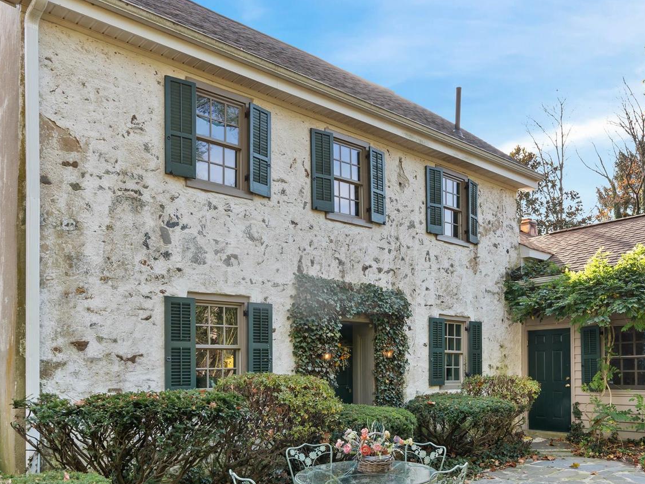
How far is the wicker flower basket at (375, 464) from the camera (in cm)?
497.7
